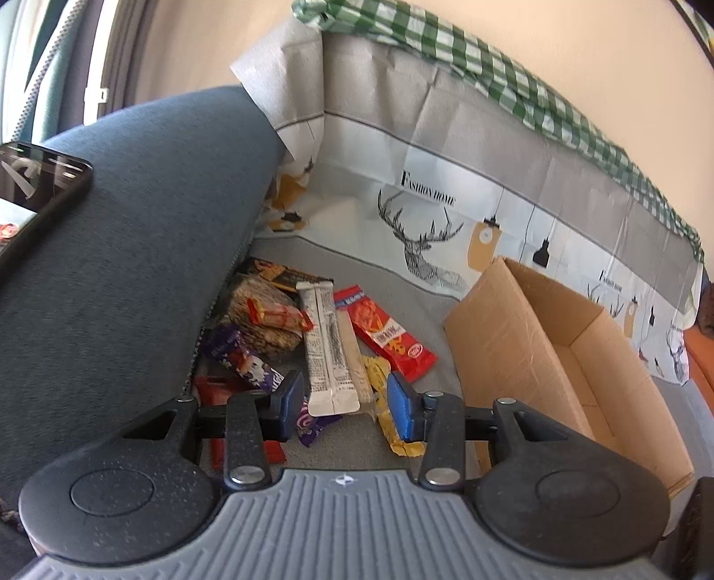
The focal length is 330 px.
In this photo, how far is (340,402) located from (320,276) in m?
0.186

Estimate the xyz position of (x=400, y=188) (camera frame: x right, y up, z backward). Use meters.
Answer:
(0.099, 0.203, -0.580)

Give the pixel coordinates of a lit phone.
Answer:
(31,192)

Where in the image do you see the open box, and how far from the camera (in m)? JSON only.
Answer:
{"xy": [513, 339], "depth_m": 0.311}

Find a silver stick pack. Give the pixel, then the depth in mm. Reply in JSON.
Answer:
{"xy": [328, 348], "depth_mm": 293}

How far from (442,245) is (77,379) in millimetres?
625

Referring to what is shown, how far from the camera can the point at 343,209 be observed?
22.17 inches

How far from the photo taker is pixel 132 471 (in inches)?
2.05

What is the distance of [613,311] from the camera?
728 millimetres

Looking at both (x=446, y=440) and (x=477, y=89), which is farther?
(x=477, y=89)

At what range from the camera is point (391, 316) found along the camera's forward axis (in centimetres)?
41.5

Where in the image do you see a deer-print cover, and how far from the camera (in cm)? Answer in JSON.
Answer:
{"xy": [424, 238], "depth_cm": 62.2}

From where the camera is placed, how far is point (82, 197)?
4.59 inches

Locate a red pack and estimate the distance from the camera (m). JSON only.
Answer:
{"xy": [386, 337], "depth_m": 0.380}

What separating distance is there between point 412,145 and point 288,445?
1.753 ft

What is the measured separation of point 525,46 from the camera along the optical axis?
542mm

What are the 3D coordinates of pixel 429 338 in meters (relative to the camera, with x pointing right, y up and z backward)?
(0.106, -0.052, -0.416)

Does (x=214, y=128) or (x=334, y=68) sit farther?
(x=334, y=68)

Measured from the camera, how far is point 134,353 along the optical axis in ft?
0.392

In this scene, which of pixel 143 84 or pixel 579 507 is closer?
pixel 579 507

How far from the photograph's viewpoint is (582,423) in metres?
0.199

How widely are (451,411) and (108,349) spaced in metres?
0.126
